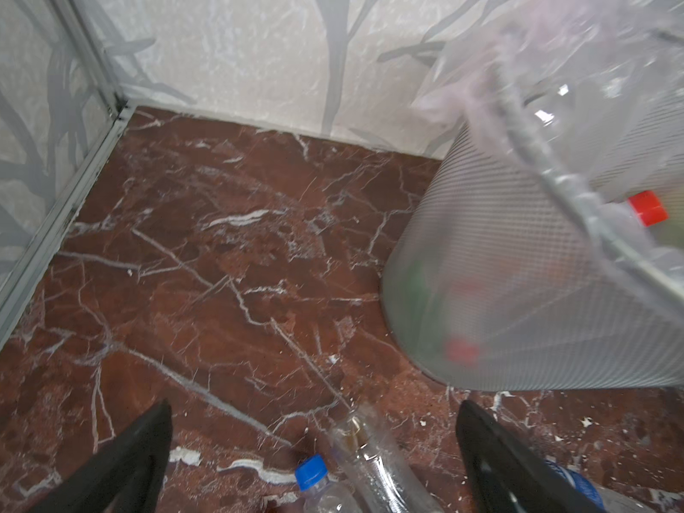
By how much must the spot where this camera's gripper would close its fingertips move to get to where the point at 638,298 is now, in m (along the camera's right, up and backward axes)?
(0.131, 0.034, -0.037)

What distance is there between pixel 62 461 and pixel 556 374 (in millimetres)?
451

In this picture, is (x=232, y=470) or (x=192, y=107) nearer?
(x=232, y=470)

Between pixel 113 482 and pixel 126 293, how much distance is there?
34.5cm

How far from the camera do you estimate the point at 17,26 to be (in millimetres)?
321

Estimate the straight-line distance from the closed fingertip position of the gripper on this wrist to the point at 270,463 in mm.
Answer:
263

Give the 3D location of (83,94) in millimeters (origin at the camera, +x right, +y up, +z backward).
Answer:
(-428, 250, -432)

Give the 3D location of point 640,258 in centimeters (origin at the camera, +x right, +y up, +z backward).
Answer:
(11.9, -0.1, -12.8)

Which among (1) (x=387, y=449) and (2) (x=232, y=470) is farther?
(1) (x=387, y=449)

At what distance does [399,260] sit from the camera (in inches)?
13.98

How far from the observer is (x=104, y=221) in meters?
0.365

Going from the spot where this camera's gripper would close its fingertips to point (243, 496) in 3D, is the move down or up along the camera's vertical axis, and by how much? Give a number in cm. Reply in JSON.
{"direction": "down", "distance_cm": 17.4}

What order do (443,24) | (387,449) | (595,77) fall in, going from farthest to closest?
(443,24) → (387,449) → (595,77)

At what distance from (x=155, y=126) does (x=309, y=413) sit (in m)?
0.481

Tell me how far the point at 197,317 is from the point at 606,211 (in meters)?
0.368

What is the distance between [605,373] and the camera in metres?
0.218

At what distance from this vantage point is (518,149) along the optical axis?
15.2 centimetres

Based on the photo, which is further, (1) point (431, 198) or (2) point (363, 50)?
(2) point (363, 50)

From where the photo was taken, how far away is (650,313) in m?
0.159

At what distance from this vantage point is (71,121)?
41.6cm

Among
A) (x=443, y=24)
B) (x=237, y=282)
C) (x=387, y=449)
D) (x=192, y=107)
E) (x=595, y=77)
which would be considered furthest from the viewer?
(x=192, y=107)

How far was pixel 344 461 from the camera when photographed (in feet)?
1.031

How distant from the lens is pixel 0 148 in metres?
0.320

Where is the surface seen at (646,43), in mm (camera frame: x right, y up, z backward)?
(239, 158, -254)

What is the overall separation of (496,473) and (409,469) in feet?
0.977

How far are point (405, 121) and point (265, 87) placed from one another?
0.252 m

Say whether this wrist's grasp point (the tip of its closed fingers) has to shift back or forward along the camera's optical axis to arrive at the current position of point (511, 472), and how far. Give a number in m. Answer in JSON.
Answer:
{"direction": "back", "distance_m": 0.020}
